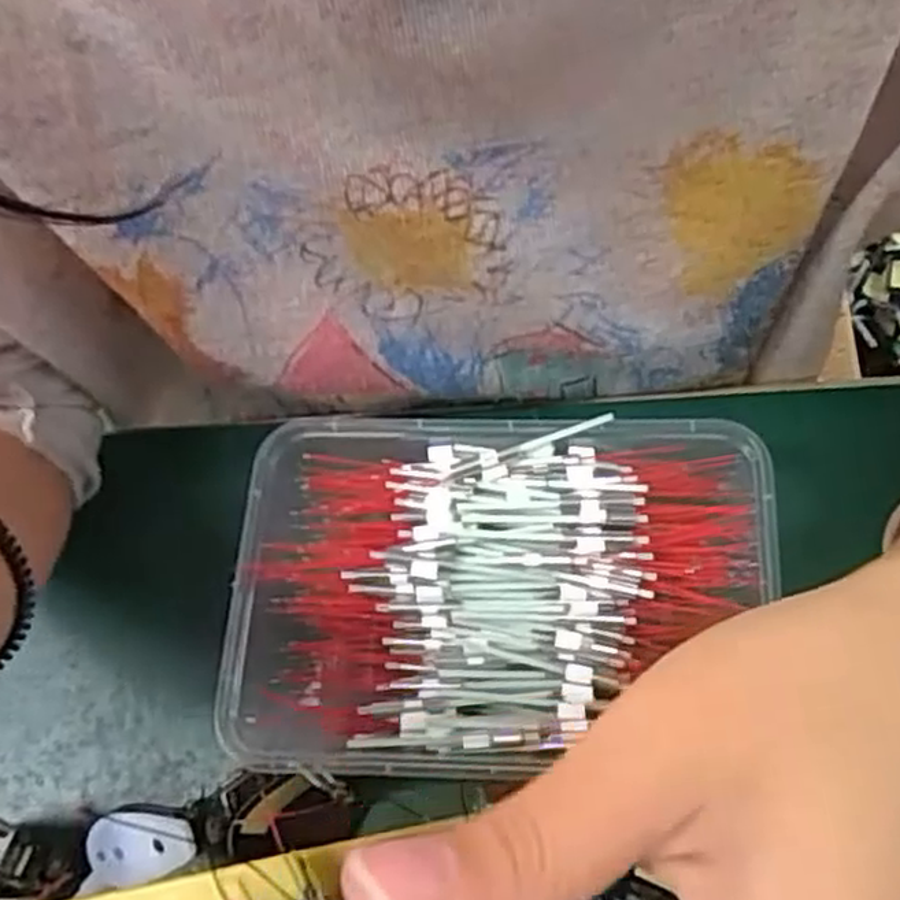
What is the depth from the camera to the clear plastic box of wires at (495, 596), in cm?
30.1
